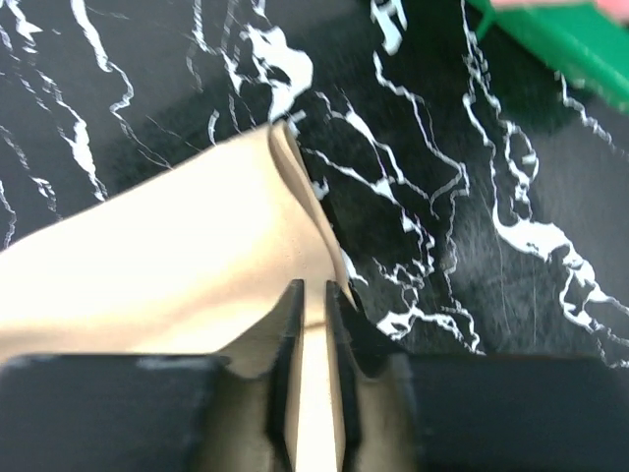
Q: lateral offset of the tan cloth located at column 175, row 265 from the end effector's fingertips. [cm] Reply in plain English.
I'd say 7.8 centimeters left.
What forward distance along the gripper's axis separates the fingertips from the tan cloth? [cm] Reply in plain English.
4.7 centimeters or so.
